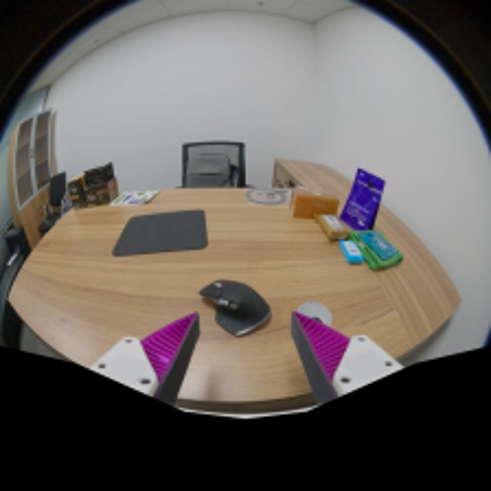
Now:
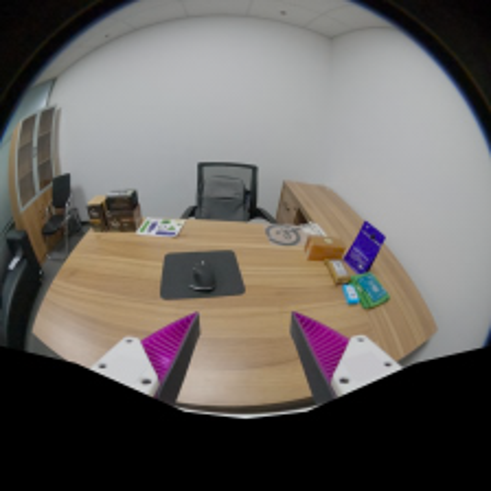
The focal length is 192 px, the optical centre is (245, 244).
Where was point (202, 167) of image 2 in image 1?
[187, 148]
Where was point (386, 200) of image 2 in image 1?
[385, 164]
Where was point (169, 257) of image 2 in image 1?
[134, 219]
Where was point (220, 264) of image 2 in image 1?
[185, 222]
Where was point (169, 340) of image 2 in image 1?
on the gripper
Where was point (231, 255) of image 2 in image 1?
[200, 213]
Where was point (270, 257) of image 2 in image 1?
[247, 214]
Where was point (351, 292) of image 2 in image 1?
[352, 248]
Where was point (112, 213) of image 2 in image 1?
[89, 187]
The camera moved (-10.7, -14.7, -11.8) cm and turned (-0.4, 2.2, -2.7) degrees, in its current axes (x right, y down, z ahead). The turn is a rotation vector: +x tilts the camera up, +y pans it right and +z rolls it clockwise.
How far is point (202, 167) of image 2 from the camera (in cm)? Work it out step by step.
In image 1: (187, 148)
Lens distortion: too large to triangulate
Depth ≈ 123.7 cm
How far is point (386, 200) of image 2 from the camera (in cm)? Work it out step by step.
In image 1: (385, 164)
Lens distortion: too large to triangulate
Depth ≈ 93.5 cm
